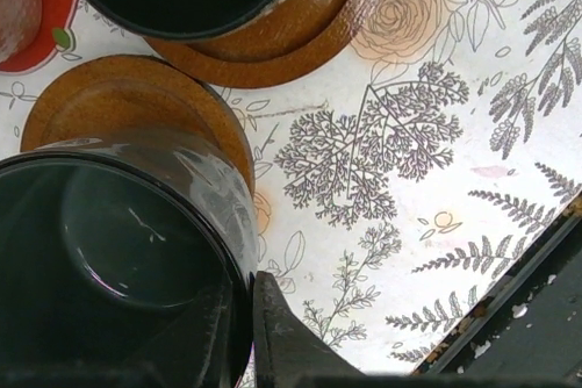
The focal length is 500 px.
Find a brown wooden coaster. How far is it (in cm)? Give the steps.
Location: (122, 92)
Endpoints: (39, 95), (243, 132)
Size in the image = √((243 - 39)² + (132 - 95)²) = 207 px
Real size ≈ 9.2 cm
Distance from the camera = focal length × real size / size in the image = 500 × 9.2 / 207 = 22.2 cm
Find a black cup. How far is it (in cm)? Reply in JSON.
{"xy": [94, 232], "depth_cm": 18.7}
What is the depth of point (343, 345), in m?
0.251
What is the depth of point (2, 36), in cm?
17.9
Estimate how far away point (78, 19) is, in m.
0.216
